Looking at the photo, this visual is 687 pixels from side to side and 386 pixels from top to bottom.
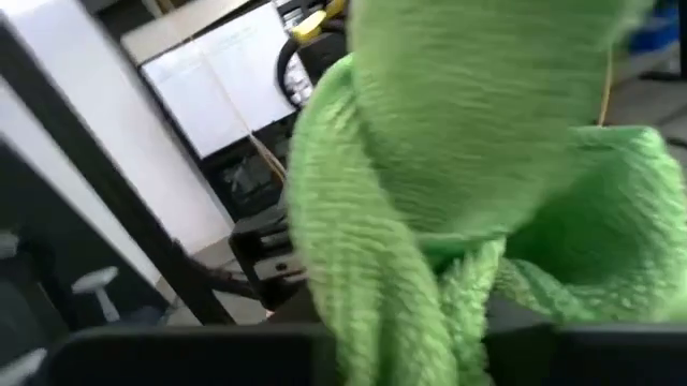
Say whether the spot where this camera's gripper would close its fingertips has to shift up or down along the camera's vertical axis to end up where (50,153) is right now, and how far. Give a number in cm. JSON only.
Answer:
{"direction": "up", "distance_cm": 29.8}

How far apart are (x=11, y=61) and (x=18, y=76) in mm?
16

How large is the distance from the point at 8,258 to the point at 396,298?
2.470 metres

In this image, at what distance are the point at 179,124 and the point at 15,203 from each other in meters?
1.313

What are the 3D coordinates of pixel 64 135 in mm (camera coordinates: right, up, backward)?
(-356, 75, -434)

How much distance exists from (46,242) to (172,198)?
1.149m

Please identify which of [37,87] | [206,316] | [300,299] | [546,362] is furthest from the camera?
[206,316]

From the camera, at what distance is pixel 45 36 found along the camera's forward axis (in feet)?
8.285

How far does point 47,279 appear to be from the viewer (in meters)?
1.974

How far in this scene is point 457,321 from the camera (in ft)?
0.203

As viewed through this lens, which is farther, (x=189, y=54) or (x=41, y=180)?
(x=189, y=54)

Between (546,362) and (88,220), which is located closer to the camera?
(546,362)

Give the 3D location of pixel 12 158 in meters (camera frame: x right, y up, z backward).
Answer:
(-2.069, 0.229, -2.130)

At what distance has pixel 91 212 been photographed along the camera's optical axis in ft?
8.208

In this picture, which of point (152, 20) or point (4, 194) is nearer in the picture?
point (4, 194)

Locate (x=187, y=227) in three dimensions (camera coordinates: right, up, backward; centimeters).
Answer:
(-154.2, -31.2, -333.5)

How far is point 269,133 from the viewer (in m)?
3.285

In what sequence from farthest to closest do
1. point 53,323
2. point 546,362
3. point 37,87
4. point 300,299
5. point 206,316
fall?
1. point 53,323
2. point 206,316
3. point 37,87
4. point 300,299
5. point 546,362

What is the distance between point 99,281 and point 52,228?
48.3 cm

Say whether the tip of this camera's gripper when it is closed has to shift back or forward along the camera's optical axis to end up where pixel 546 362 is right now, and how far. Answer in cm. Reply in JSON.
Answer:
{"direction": "back", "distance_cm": 7.1}

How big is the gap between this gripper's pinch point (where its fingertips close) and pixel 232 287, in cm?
51.5

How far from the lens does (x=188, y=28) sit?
305.5 centimetres

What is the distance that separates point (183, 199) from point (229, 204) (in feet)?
1.399

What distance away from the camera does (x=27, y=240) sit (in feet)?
6.495

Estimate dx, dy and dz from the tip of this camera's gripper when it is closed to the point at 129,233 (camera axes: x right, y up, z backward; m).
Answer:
(-0.321, -0.035, -0.382)

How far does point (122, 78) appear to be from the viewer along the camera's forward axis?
9.250ft

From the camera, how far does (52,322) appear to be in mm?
1764
